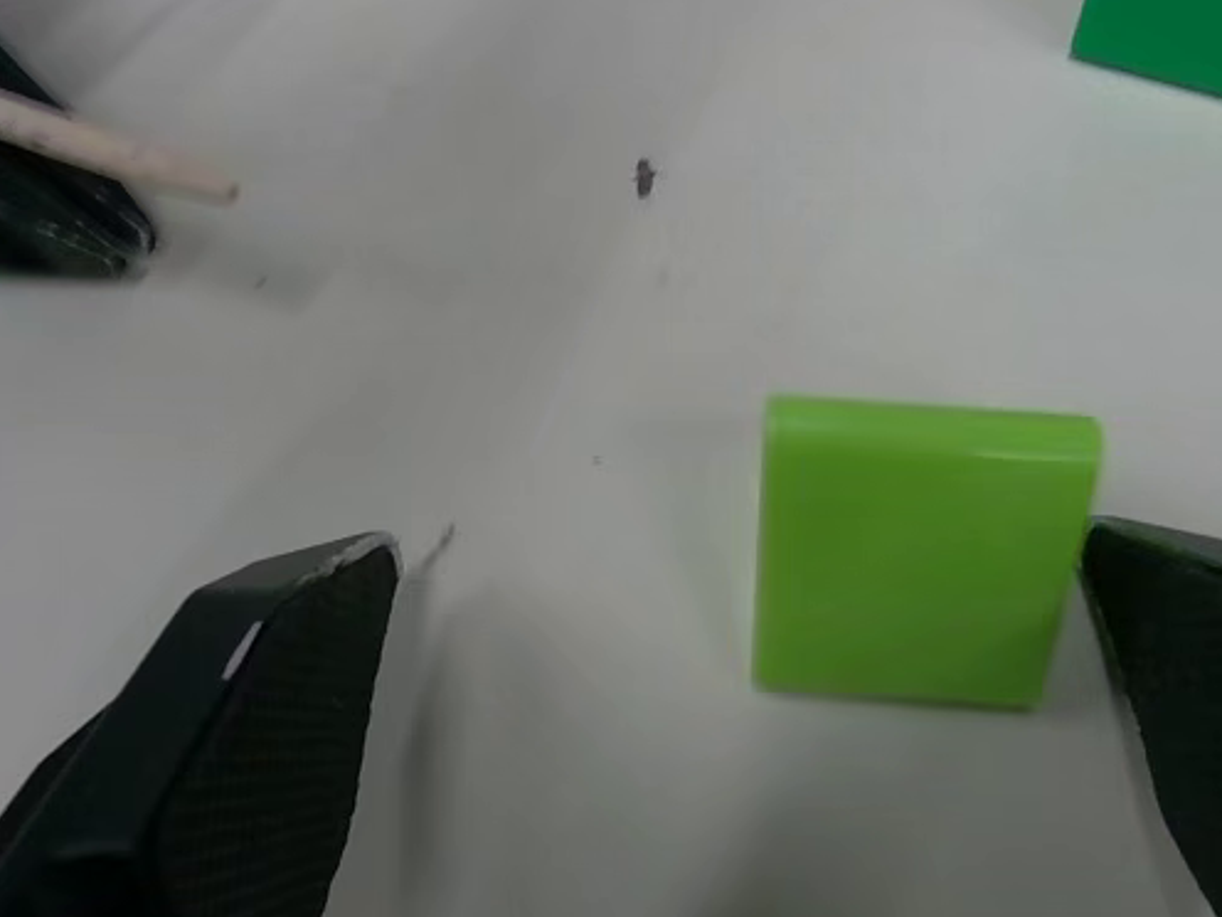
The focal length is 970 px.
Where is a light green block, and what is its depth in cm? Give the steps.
Position in the image: (920, 550)
Edges: (757, 543), (1076, 565)
Apparent span = sqrt((1076 - 757)**2 + (565 - 543)**2) = 320 px
Physical span ~ 2.9 cm
Distance from the camera = focal length * physical span / apparent span = 970 * 2.9 / 320 = 8.8 cm
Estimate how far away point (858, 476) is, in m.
0.085
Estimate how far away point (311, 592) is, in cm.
7.9
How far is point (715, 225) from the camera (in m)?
0.132
